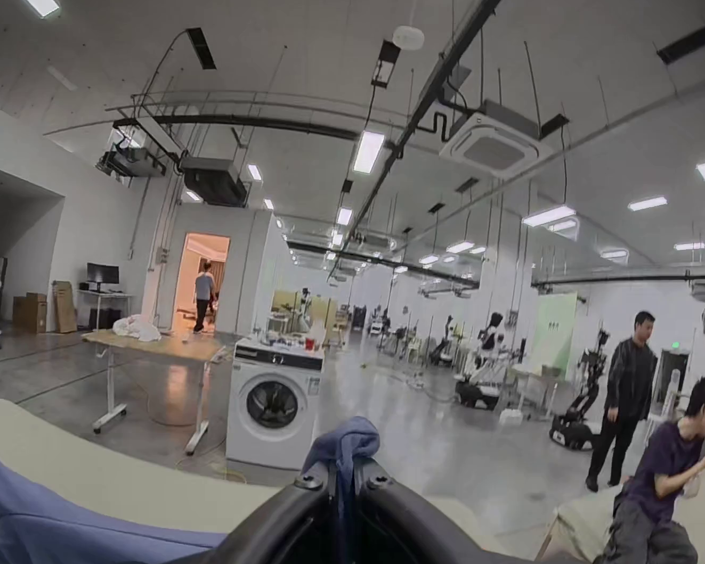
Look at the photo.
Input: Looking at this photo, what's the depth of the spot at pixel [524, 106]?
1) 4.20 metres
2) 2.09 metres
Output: 1) 4.20 metres
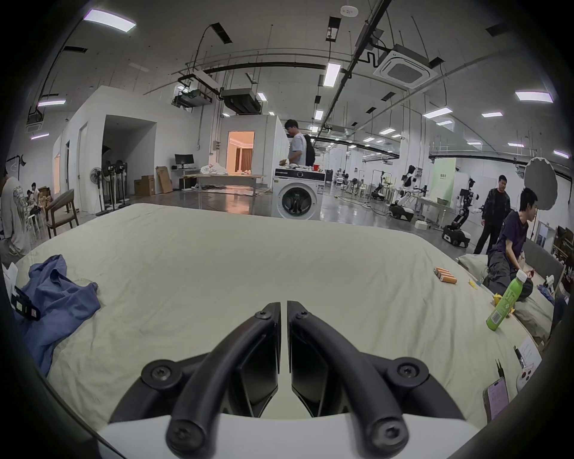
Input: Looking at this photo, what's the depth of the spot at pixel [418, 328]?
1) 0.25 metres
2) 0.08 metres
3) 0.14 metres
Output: 1) 0.25 metres
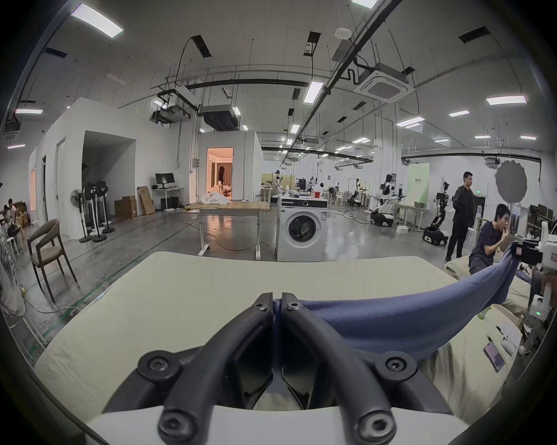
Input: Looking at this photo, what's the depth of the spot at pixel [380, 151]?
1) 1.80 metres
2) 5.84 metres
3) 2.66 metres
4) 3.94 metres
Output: 2) 5.84 metres
